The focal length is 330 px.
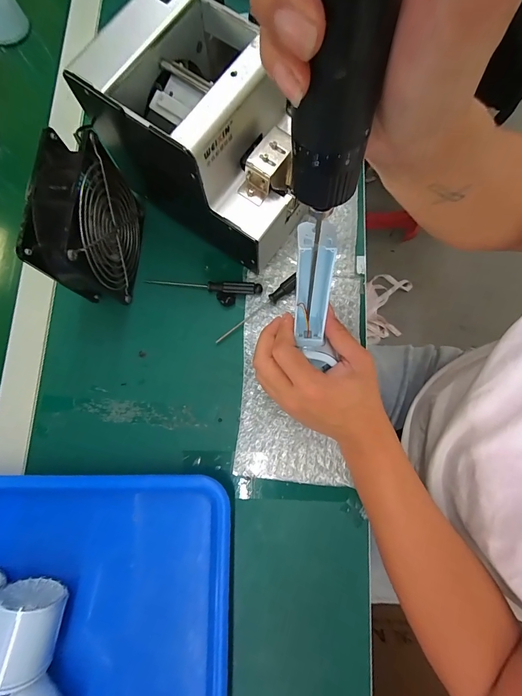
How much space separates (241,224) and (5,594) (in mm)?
380

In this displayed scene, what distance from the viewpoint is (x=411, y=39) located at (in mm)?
106

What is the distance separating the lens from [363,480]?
29.3 cm

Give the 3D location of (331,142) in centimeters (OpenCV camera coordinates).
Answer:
(2.9, -8.3, 13.3)

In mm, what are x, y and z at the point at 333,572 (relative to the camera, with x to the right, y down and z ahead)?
(70, 216, 314)

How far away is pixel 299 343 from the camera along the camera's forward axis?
0.282 m

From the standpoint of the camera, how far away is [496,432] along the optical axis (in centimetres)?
28.5

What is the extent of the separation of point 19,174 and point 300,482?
53.6cm

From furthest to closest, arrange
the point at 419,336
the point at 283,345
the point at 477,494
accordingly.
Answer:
the point at 419,336 → the point at 477,494 → the point at 283,345

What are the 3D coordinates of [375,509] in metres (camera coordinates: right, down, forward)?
(0.103, 0.144, 0.291)

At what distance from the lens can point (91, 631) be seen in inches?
12.40

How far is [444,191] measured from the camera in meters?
0.196

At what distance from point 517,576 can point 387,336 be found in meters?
0.896

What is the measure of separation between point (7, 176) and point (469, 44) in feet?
1.776

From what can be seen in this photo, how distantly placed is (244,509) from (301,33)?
1.108 ft

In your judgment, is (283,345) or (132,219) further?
(132,219)

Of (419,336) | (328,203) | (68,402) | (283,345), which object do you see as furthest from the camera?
(419,336)

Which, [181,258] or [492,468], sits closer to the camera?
[492,468]

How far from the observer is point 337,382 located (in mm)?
264

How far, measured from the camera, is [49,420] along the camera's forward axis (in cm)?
33.9

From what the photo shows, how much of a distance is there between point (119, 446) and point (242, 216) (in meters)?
0.257

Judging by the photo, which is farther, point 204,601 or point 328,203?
point 204,601

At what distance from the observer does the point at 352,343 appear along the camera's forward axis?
28.1 cm
